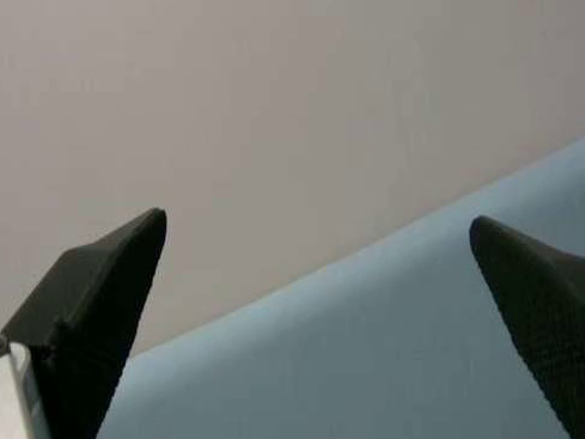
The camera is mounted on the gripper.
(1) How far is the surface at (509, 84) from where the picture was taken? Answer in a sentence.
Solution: The depth of the surface at (509, 84) is 75.9 cm.
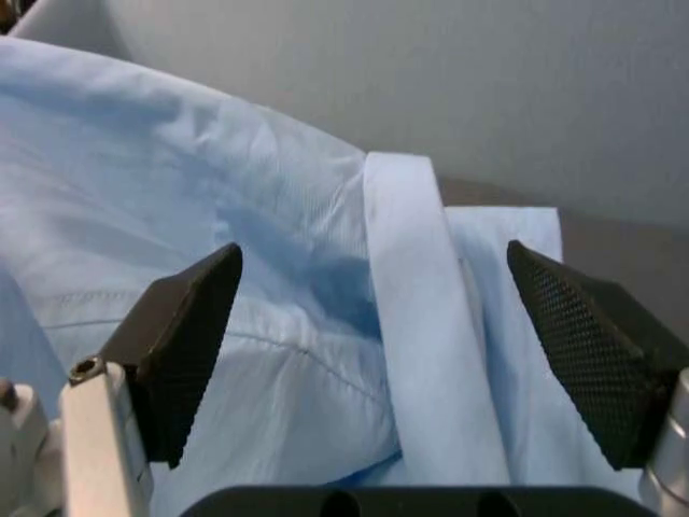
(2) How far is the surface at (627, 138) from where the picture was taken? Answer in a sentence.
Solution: The depth of the surface at (627, 138) is 33.2 cm.
